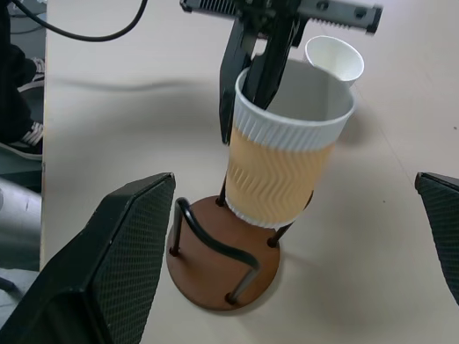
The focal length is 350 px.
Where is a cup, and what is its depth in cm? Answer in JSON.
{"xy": [280, 145], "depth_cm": 17.2}
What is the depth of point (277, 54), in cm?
19.0
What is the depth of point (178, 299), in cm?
28.9
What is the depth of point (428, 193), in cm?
9.7
